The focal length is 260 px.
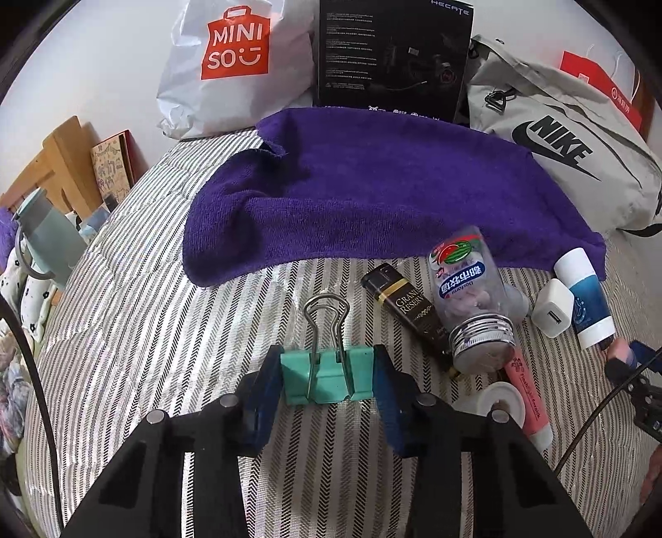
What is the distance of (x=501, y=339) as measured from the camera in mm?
91

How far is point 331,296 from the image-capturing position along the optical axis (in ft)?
0.49

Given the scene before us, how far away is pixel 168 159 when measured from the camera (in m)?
0.28

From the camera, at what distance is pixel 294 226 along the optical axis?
0.15m

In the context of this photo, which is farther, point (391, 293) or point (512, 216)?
point (512, 216)

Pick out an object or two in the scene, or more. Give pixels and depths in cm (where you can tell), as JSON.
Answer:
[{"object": "black box", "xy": [393, 57]}, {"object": "white roll", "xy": [502, 399], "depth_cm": 8.3}, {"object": "Miniso bag", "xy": [235, 57]}, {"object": "purple towel", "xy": [372, 186], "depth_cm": 20.4}, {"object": "green binder clip", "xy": [326, 374], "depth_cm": 10.7}, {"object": "blue-and-white cylinder", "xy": [584, 298]}]

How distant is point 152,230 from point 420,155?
28.8 cm

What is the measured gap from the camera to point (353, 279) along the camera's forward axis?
0.15 meters

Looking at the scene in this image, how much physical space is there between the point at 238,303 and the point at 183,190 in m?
0.17

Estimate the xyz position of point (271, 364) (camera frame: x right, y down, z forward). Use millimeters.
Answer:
(-23, 32, 99)

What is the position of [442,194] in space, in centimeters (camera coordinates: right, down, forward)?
(10.5, -8.4, 20.3)

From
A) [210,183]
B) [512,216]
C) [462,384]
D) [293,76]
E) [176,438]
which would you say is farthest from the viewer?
[293,76]

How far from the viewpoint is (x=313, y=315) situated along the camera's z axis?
14.1 centimetres

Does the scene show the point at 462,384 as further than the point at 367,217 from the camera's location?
No

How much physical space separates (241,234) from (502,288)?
5.73 inches

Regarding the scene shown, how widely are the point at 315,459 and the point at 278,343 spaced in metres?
0.06

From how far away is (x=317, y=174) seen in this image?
8.45 inches

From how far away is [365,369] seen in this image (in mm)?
108
